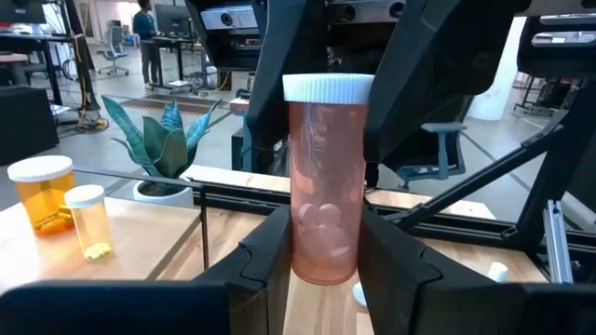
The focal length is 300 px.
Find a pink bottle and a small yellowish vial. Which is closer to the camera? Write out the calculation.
Pink bottle: pixel (326, 96), depth: about 7.8 cm
Small yellowish vial: pixel (84, 198), depth: about 23.9 cm
Comparison: 7.8 < 23.9
Closer to the camera: pink bottle
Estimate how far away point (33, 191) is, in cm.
26.8
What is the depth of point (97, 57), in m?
5.153
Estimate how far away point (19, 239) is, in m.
0.277
